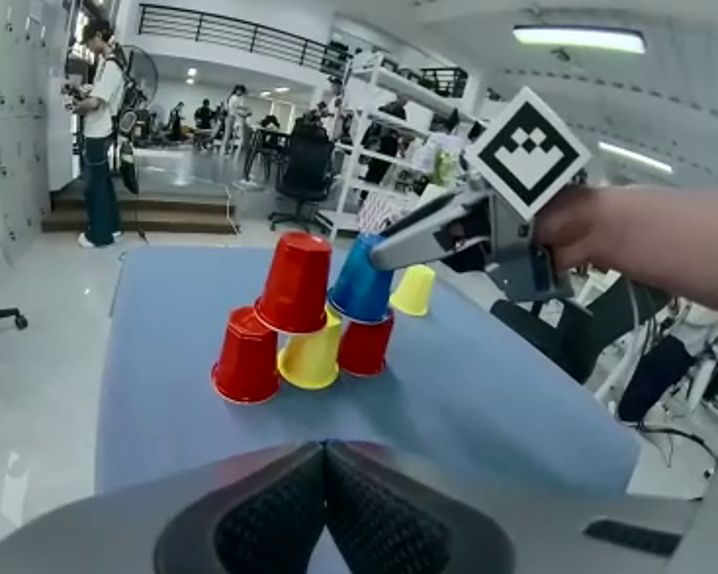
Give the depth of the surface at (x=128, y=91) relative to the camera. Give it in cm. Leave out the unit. 145.1
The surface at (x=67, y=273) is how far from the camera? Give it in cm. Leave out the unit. 135.7
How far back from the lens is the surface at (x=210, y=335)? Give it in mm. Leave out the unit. 335
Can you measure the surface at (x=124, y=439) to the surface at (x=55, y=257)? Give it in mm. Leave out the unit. 2288
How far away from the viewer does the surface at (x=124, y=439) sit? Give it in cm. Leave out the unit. 18.3
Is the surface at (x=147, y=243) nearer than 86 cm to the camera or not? No.
